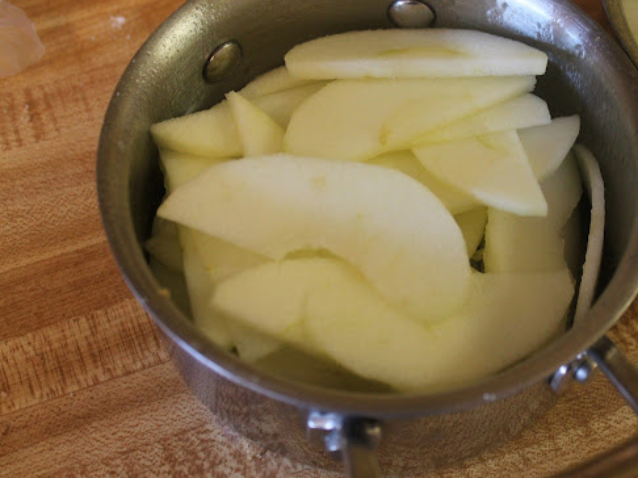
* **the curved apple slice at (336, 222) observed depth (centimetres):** 29.5
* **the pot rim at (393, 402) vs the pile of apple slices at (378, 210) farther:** pile of apple slices
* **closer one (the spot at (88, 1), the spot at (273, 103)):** spot at (273, 103)
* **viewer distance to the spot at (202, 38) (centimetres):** 32.7
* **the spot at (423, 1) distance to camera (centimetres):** 34.6
